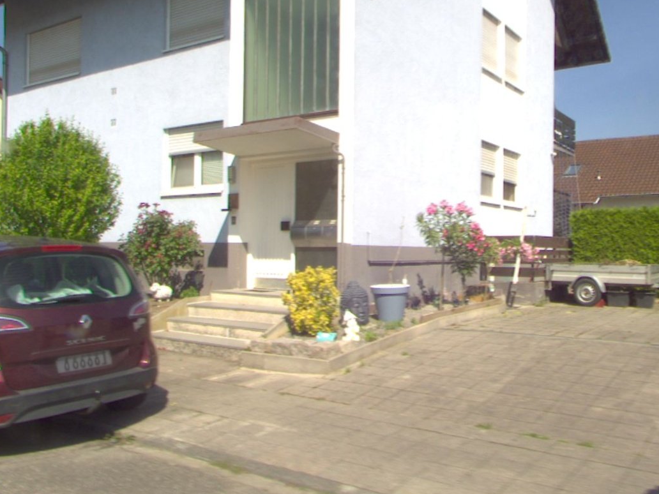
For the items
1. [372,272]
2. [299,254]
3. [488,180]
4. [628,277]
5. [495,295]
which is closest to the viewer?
[372,272]

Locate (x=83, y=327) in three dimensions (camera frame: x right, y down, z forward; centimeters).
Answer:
(-193, 61, 519)

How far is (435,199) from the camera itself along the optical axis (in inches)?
457

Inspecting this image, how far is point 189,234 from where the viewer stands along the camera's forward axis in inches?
432

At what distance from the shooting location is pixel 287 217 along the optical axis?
10826 millimetres

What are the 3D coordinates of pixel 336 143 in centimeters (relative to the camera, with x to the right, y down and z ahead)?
(13, -152, 965)

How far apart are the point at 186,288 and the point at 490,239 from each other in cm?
594

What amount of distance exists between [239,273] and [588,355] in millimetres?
6143

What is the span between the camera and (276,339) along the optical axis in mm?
8435

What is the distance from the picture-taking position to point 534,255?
10.9 m

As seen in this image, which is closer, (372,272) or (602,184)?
(372,272)

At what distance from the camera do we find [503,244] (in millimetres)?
12873

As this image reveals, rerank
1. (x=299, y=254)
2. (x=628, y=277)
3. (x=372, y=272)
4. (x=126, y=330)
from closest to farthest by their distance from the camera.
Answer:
1. (x=126, y=330)
2. (x=372, y=272)
3. (x=299, y=254)
4. (x=628, y=277)

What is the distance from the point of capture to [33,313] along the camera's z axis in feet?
16.2

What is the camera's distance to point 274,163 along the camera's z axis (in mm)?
10955

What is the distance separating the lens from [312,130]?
921 cm

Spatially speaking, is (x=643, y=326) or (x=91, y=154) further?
(x=91, y=154)

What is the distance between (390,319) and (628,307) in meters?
5.70

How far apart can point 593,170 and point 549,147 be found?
14540 millimetres

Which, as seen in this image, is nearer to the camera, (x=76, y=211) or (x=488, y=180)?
(x=76, y=211)

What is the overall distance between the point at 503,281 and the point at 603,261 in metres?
2.48

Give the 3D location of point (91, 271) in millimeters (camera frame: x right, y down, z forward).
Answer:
(-2205, 218, 6128)

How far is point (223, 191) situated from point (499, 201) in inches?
248
